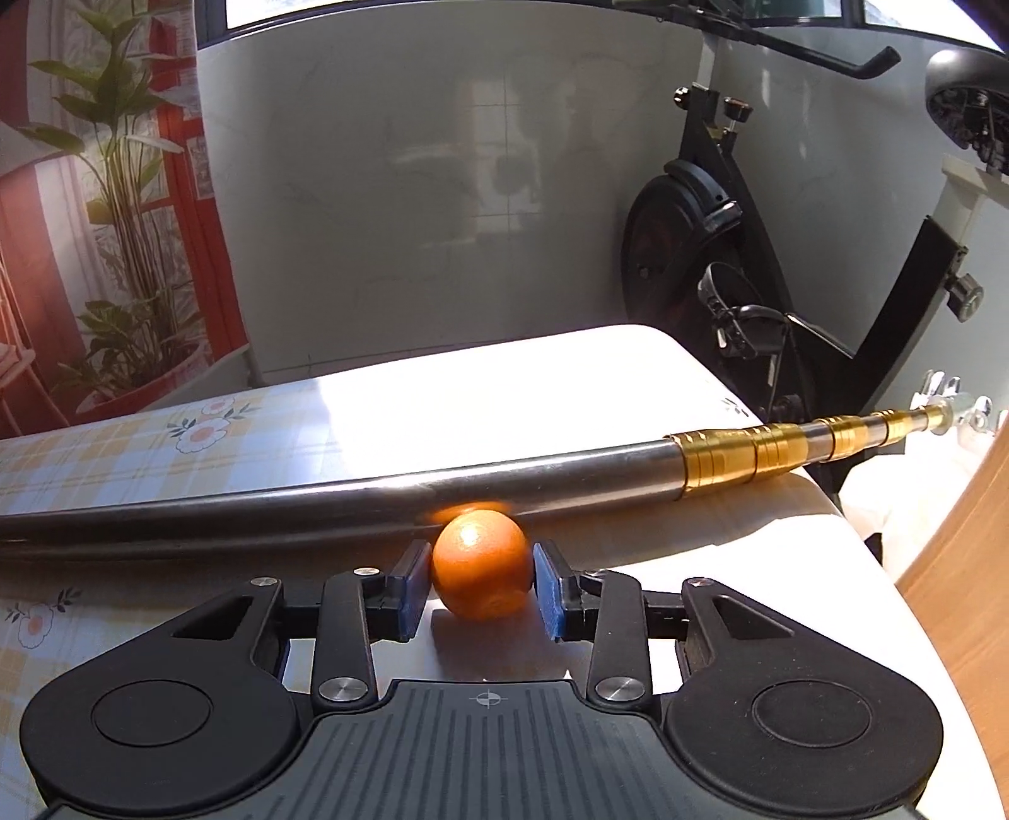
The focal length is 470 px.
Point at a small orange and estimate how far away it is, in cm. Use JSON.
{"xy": [481, 562], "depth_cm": 13.4}
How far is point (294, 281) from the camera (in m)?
1.145
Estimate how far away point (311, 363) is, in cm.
130.8
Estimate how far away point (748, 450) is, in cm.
19.0
